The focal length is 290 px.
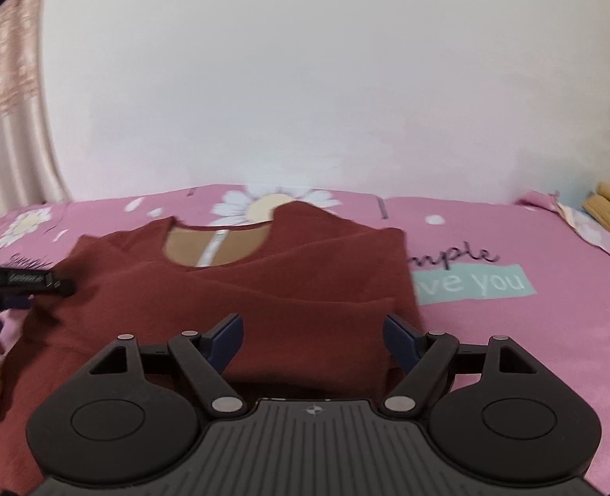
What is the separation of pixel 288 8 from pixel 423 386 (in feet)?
1.472

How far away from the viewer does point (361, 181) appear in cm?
45.2

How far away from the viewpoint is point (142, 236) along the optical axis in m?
0.354

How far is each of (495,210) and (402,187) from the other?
0.510 ft

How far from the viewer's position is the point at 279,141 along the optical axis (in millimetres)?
424

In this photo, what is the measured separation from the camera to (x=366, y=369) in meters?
0.153

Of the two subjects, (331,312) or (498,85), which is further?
(498,85)

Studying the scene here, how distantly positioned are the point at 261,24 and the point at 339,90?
0.153 m

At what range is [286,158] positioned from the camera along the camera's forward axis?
43.8cm

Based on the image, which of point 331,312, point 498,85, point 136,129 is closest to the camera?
point 331,312

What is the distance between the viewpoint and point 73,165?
437mm

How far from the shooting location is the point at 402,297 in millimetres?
215

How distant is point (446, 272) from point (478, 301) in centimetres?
4.7

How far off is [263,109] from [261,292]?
28.7 cm

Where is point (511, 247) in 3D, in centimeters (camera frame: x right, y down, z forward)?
(24.9, -0.2, 29.3)

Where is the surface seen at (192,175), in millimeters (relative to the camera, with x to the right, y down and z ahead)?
(-187, -120, 455)

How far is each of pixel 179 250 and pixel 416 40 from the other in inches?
17.03

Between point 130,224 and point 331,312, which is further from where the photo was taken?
point 130,224

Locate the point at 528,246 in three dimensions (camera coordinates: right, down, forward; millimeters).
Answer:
(280, -3, 292)

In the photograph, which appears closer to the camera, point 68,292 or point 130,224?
point 68,292

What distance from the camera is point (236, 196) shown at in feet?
1.452

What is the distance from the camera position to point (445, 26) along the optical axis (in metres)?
0.305

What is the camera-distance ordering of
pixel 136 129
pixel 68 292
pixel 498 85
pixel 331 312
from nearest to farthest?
pixel 331 312 → pixel 68 292 → pixel 498 85 → pixel 136 129
